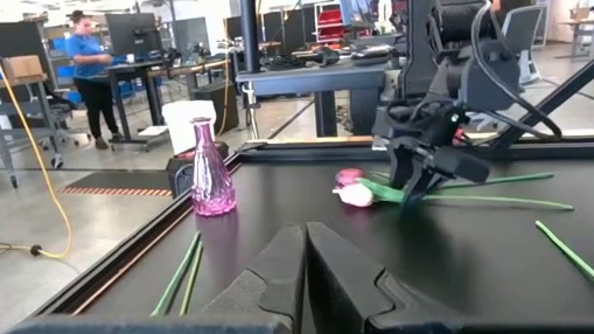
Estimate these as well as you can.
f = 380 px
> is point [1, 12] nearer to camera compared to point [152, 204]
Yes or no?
No
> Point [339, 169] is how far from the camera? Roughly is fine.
Roughly 71 cm.
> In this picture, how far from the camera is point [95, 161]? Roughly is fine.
Close to 397 cm.
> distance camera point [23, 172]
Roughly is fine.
The camera is 376 cm from point [23, 172].
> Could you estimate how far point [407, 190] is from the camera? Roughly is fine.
Roughly 53 cm.
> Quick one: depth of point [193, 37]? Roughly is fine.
491 cm.
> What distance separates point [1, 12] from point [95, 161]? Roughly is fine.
I'd say 262 cm.
